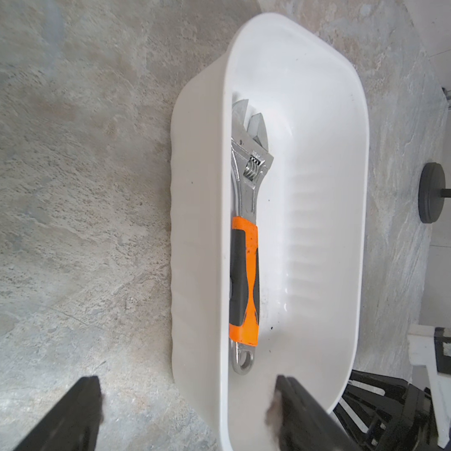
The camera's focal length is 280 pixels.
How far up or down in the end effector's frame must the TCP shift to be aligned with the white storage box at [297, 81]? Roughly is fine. Move 8 cm up.
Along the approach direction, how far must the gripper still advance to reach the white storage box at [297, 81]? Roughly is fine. Something like 18 cm.
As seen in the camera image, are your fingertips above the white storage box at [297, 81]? No.
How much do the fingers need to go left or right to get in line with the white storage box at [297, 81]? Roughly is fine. 8 cm right or so.
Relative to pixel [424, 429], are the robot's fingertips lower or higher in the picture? The robot's fingertips are higher in the picture.
